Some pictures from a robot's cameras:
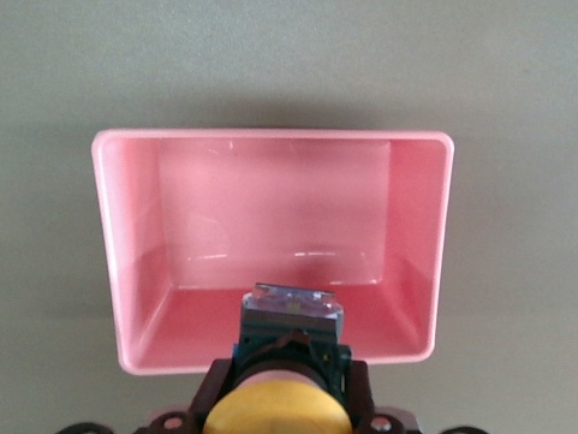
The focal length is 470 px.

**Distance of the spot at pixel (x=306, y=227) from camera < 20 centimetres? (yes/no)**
no

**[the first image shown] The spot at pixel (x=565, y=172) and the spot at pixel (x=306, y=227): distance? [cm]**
16.1

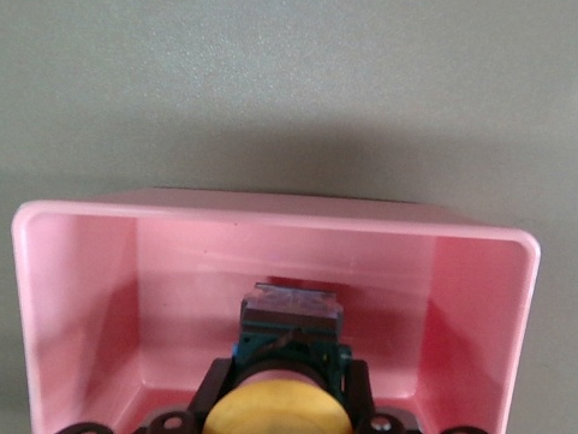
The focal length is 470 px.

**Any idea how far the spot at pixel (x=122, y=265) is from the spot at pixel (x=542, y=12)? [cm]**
19.6

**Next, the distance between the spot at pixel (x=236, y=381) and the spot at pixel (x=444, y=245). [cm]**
10.6

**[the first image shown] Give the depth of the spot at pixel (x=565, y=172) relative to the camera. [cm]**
27.1

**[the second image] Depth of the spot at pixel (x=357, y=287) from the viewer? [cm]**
20.5

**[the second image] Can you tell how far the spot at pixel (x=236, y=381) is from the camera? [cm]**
13.0

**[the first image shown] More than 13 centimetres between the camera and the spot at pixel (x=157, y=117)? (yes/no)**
yes

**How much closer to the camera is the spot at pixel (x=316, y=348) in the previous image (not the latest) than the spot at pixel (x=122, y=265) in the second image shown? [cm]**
3.9

